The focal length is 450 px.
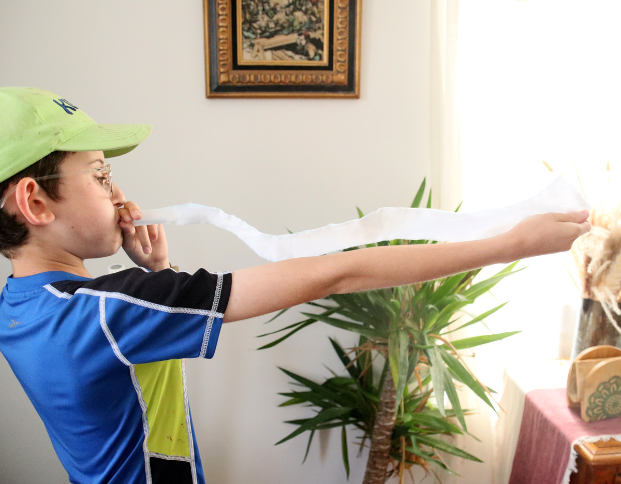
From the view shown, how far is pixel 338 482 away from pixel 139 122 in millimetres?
1845

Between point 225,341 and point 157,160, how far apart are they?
0.82 meters

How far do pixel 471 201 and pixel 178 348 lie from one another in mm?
1378

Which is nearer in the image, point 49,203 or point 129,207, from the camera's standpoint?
point 49,203

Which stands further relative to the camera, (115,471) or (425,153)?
(425,153)

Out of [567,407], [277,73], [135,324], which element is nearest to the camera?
[135,324]

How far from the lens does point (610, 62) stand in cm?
168

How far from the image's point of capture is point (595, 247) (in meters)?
1.44

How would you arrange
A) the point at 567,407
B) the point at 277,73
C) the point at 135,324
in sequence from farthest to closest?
the point at 277,73
the point at 567,407
the point at 135,324

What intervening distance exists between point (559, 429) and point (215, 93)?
166 centimetres

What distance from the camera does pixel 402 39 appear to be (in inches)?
69.2

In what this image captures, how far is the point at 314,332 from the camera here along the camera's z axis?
6.44ft

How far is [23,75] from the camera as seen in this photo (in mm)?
1745

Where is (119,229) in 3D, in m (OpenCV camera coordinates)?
(-0.39, -0.03, 0.90)

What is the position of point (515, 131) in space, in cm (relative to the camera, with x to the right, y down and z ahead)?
(81, -43, 176)

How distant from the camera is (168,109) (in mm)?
1784

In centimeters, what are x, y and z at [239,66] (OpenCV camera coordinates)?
(-27, -68, 173)

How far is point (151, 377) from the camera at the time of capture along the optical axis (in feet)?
2.84

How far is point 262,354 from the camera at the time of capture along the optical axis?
197 cm

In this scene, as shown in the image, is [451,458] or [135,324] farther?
[451,458]

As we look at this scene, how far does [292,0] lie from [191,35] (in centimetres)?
41

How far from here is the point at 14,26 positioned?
1708 millimetres

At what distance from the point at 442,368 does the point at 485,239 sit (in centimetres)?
84
